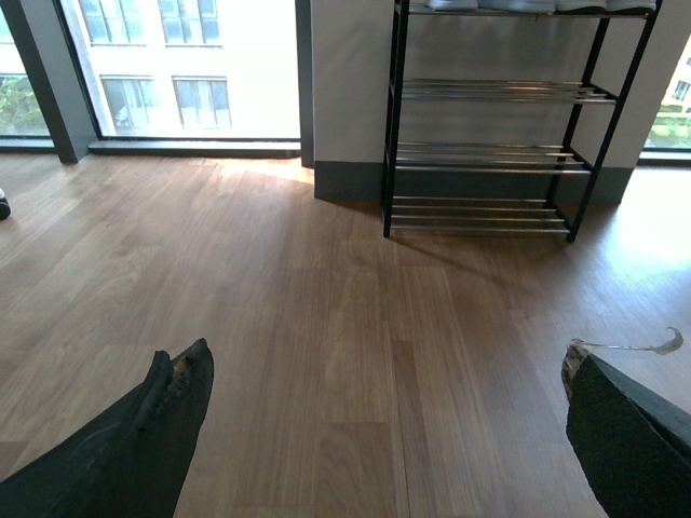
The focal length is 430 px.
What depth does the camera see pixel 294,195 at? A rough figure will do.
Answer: I'd estimate 1.39 meters.
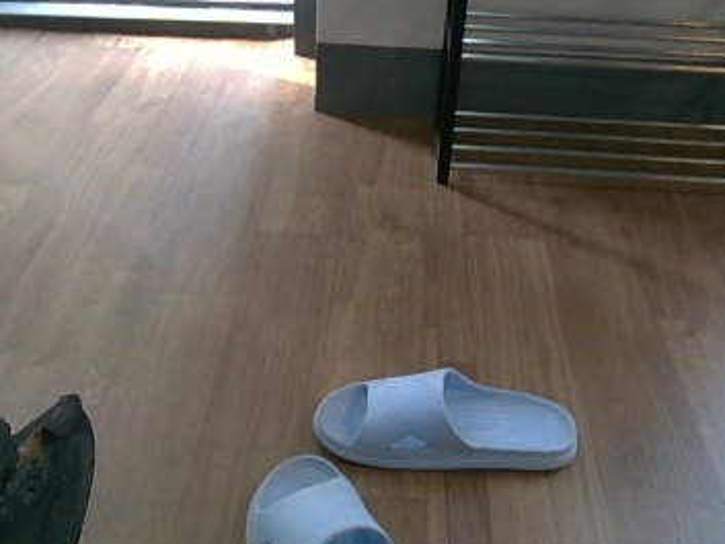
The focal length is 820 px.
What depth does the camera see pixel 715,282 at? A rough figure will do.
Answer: I'd estimate 1.03 meters.
